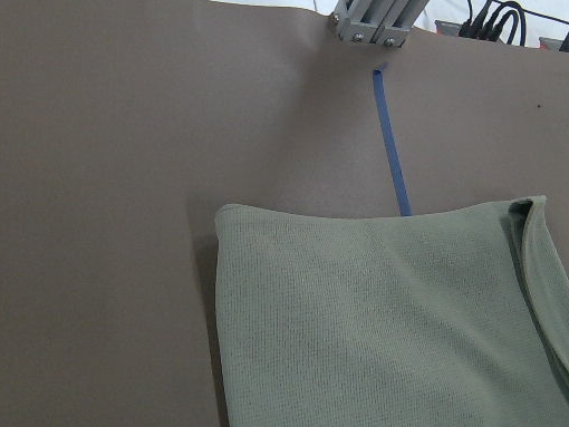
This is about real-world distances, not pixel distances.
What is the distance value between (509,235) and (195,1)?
1.091ft

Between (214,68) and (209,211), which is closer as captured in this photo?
(209,211)

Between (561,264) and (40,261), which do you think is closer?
(40,261)

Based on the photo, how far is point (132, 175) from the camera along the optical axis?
36.6cm

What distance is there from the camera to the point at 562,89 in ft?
1.788

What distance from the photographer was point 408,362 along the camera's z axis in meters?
0.359

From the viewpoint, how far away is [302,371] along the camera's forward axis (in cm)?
33.3

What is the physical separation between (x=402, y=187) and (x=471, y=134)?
10.4cm

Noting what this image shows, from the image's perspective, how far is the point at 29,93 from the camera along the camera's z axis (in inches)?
14.57

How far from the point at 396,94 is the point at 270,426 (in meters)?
0.306

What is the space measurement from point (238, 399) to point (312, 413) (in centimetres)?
4.8

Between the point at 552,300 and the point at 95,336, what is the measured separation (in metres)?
0.353

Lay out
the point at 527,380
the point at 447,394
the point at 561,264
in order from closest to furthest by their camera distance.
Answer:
the point at 447,394
the point at 527,380
the point at 561,264

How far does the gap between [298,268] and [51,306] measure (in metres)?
0.157

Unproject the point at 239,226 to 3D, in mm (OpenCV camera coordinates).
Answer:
(-30, 9, 348)

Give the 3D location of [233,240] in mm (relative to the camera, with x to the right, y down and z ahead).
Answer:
(-33, 18, 346)

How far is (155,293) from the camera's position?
1.106 ft

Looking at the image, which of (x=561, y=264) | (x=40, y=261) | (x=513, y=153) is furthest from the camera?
(x=513, y=153)

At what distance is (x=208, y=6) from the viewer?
17.72 inches

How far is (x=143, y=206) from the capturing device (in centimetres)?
35.9

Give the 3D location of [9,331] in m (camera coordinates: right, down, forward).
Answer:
(-0.157, 0.068, 0.304)

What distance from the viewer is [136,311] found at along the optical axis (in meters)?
0.329

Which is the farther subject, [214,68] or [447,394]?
[214,68]
